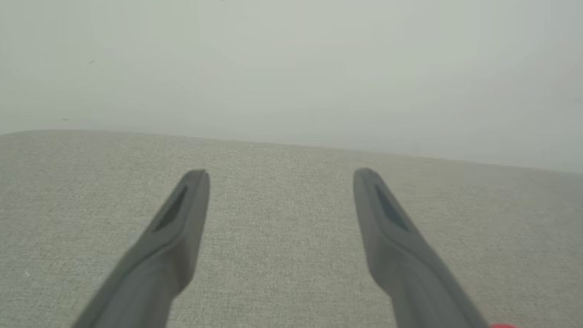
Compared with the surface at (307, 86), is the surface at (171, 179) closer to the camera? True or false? true
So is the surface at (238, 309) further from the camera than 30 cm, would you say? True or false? false
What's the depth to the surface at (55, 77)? 61.3 cm
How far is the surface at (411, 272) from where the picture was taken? 7.1 cm
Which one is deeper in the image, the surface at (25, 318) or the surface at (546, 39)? the surface at (546, 39)
